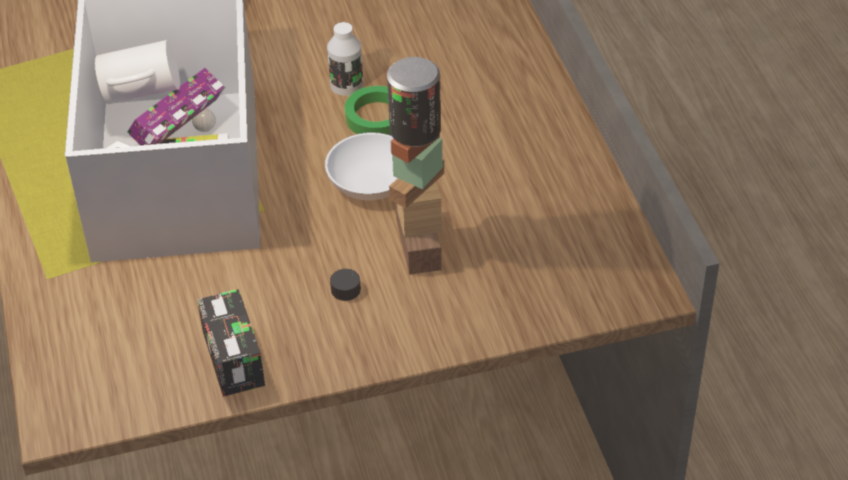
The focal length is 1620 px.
the bottle at (345, 61) distance from lens ... 2.69 m
farther target (the spot at (799, 418), the bowl at (362, 166)) ... the spot at (799, 418)
the mug at (137, 72) observed depth ... 2.54 m
